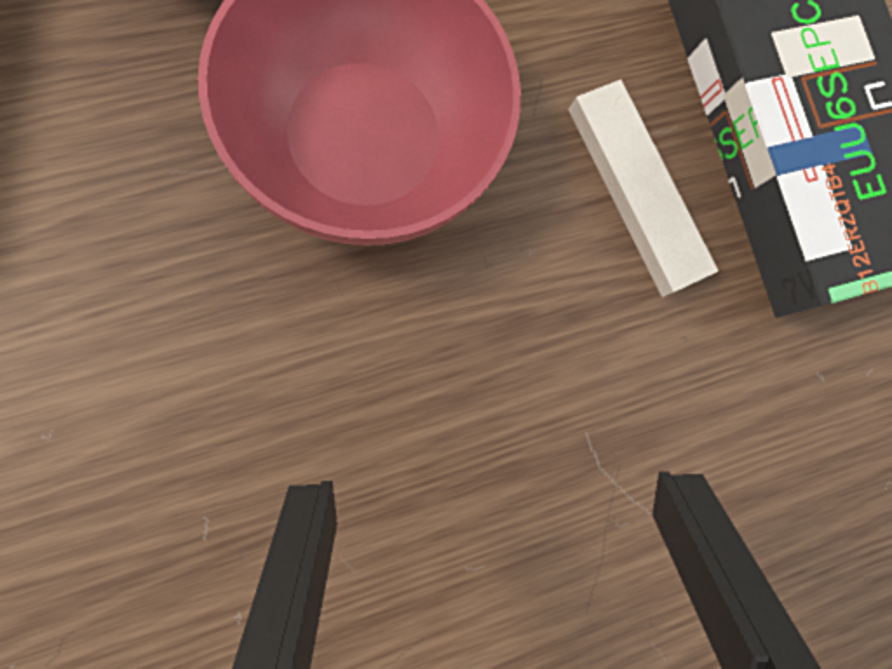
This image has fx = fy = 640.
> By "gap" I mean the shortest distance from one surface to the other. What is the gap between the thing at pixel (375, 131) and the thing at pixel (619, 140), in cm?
3 centimetres
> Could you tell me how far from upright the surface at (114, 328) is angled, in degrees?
90°
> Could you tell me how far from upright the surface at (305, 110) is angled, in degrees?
90°
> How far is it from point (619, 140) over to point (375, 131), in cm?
8 centimetres
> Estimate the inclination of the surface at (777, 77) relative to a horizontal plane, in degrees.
0°
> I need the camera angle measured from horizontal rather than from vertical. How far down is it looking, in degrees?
79°
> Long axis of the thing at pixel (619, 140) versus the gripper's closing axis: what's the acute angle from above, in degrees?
66°
